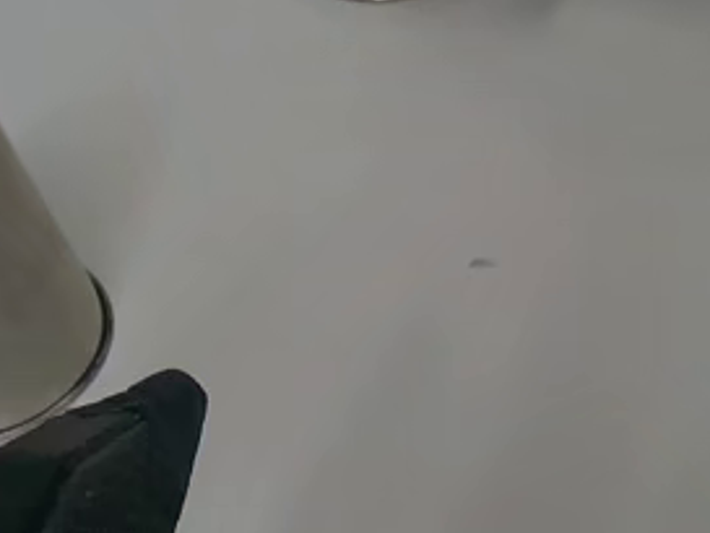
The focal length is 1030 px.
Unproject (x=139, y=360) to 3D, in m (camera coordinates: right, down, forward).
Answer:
(-0.054, 0.024, 0.267)

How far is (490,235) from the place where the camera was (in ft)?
0.903

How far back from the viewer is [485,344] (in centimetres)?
25.3

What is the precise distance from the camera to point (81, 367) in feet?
0.872

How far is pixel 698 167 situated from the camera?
28.0cm

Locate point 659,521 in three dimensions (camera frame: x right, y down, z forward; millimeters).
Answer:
(66, 56, 216)

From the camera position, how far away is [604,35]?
0.320 m

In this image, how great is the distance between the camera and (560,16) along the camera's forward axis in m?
0.328

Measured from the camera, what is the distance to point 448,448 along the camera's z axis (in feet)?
0.775

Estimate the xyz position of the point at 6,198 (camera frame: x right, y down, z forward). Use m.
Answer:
(-0.075, -0.014, 0.233)

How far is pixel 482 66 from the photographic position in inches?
12.53

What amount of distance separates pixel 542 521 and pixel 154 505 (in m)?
0.146

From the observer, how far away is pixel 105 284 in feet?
0.931
